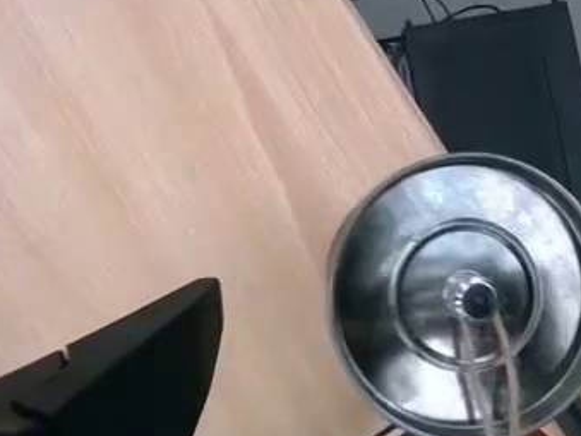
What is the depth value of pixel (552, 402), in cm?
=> Pixel (552, 402) sits about 13 centimeters away.
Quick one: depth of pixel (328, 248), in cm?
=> The camera is 23 centimeters from pixel (328, 248).
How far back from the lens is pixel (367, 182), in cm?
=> Around 23 centimeters.
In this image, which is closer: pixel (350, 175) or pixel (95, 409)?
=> I'd say pixel (95, 409).
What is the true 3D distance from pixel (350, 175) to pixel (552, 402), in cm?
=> About 12 centimeters apart.
